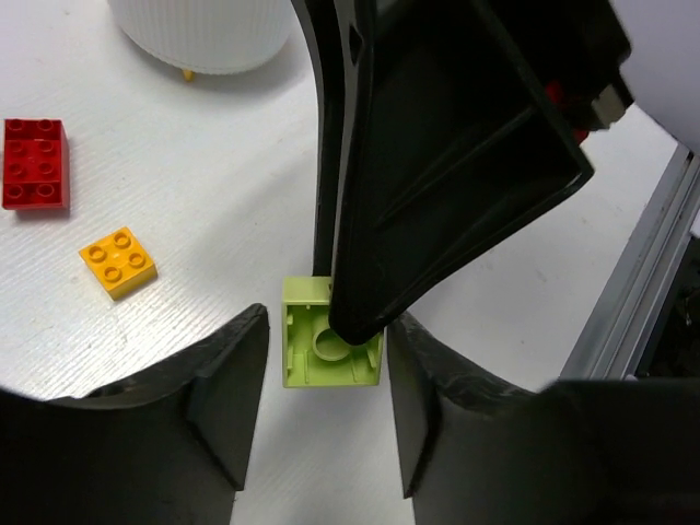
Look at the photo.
1. If this photo is mirrored horizontally, which side of the small red lego at (x=35, y=166) will the light green brick at (x=317, y=358) be on, left or right? Answer in JSON.
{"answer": "left"}
2. To nudge the small red lego at (x=35, y=166) with the gripper, which way should the gripper head, right or left, from the camera's view? Answer in JSON.
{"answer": "left"}
3. Would a gripper entering from the left border of the photo reach the yellow-orange lego at (x=123, y=267) sooner than one entering from the right border? Answer in JSON.
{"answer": "yes"}
4. If the yellow-orange lego at (x=123, y=267) were slid sideways to the farther side edge of the photo, which edge would it reach, left or right? Answer in JSON.
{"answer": "right"}
